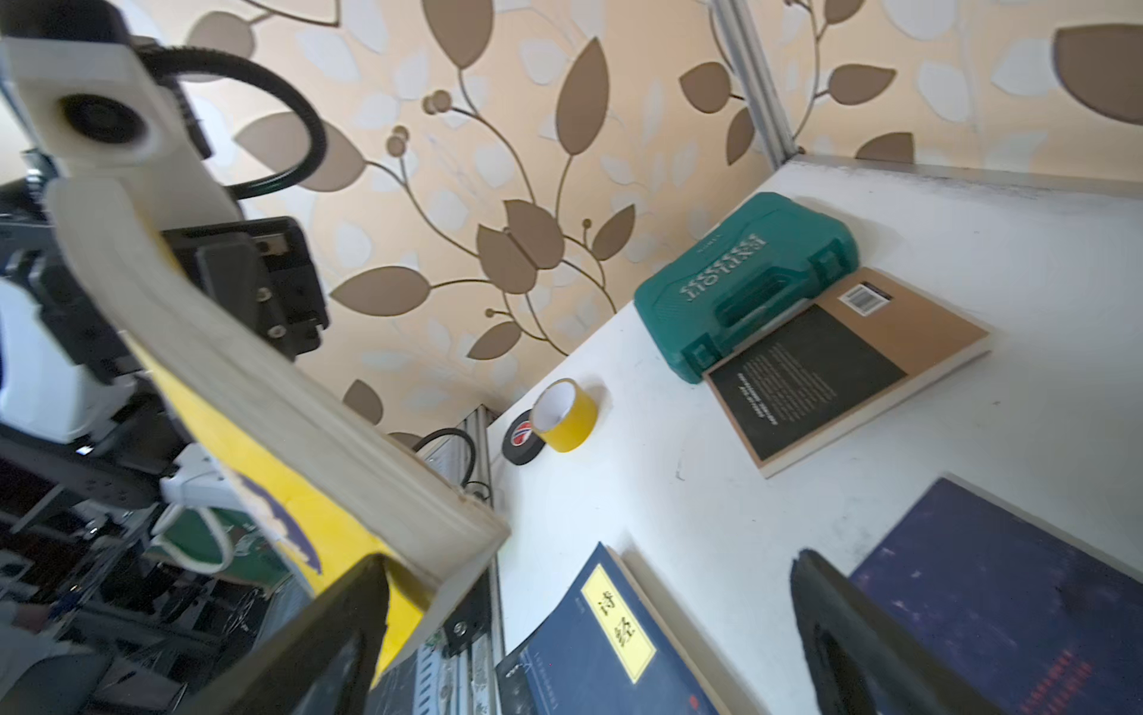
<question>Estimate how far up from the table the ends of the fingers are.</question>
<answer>28.4 cm</answer>
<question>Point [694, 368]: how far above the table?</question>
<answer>2.1 cm</answer>
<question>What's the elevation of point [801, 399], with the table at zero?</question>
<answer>1.8 cm</answer>
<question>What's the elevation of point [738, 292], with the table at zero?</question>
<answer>4.5 cm</answer>
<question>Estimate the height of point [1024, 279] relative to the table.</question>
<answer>0.0 cm</answer>
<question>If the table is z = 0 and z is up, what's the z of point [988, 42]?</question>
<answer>11.1 cm</answer>
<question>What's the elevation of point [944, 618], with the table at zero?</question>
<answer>2.7 cm</answer>
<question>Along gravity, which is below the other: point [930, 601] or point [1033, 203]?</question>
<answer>point [1033, 203]</answer>
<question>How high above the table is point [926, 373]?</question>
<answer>1.6 cm</answer>
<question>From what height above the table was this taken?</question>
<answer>36.4 cm</answer>
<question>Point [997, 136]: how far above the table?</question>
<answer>1.5 cm</answer>
